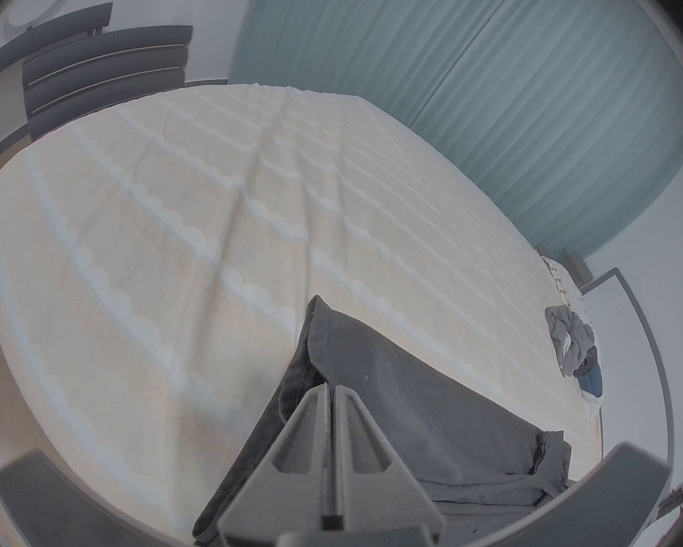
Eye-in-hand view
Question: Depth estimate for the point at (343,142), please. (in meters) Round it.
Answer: 0.40 meters

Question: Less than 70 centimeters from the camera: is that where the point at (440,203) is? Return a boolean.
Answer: true

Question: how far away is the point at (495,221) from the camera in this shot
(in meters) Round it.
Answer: 0.74 meters

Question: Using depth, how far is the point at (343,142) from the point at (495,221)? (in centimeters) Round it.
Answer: 70 centimeters

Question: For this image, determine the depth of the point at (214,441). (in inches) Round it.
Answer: 4 inches

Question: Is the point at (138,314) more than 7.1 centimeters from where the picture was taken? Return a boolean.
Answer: true

